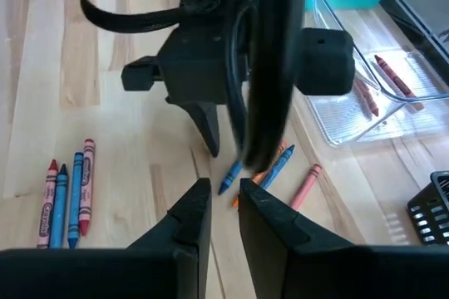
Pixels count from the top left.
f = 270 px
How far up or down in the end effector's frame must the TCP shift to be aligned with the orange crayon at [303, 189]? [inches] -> You'd move 3.0 in down.
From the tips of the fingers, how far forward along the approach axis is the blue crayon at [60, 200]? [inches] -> 4.3 in from the fingertips.
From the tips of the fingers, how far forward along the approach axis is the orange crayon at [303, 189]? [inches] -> 5.5 in from the fingertips.
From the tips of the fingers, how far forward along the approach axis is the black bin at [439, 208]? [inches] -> 3.9 in from the fingertips.
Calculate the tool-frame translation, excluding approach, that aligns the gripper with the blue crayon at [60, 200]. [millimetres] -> It's 136 mm to the left and 70 mm down.
